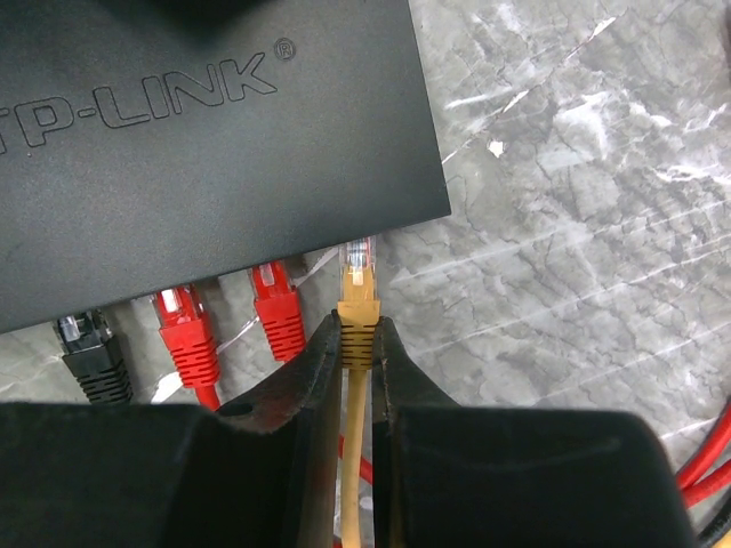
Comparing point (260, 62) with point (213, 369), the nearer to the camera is point (260, 62).
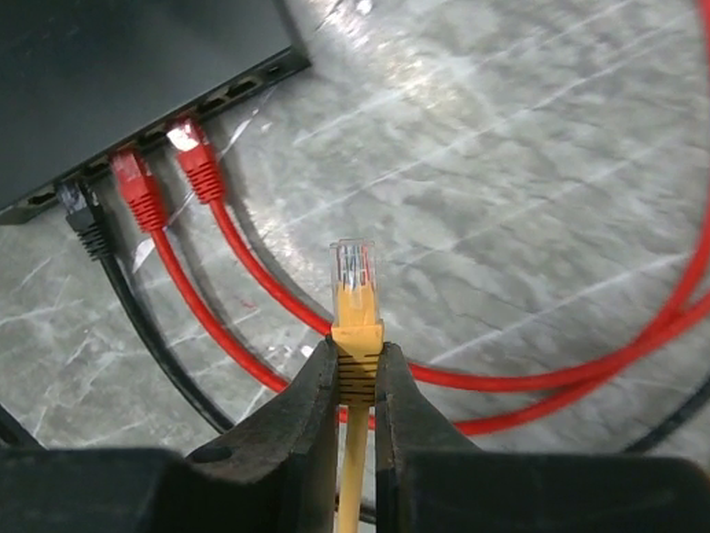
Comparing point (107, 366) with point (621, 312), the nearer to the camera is point (621, 312).
